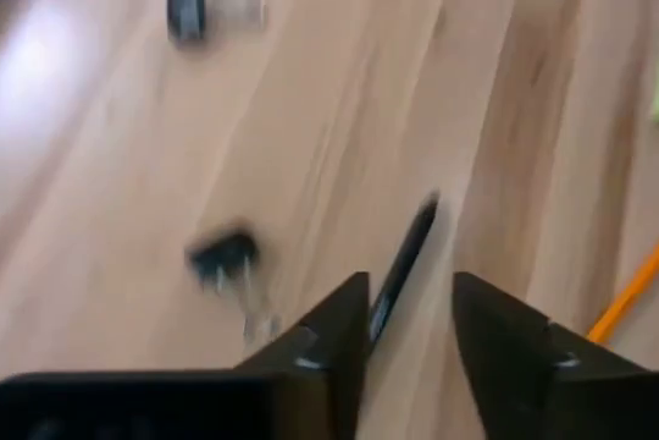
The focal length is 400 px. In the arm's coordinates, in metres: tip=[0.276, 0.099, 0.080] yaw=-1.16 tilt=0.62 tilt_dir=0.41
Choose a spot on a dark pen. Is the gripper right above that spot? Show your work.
Dark pen: at (400, 262)
Going straight down, the gripper lands at: (403, 311)
Gap right in the picture ≈ -0.001 m
Gap up in the picture ≈ 0.025 m
Picture right, in the arm's axes = (cos(yaw), sin(yaw)) = (cos(-1.16), sin(-1.16)) = (0.399, -0.917)
Picture up, in the arm's axes = (-sin(yaw), cos(yaw)) = (0.917, 0.399)
Move = gap right * picture right + gap up * picture up = -0.001 * (0.399, -0.917) + 0.025 * (0.917, 0.399) = (0.023, 0.011) m
Goal = tip + move = (0.276, 0.099) + (0.023, 0.011) = (0.299, 0.110) m
Length of the move = sqrt(0.023^2 + 0.011^2) = 0.025 m
Lined up (within 0.02 m)? 0.025 >= 0.02, so no
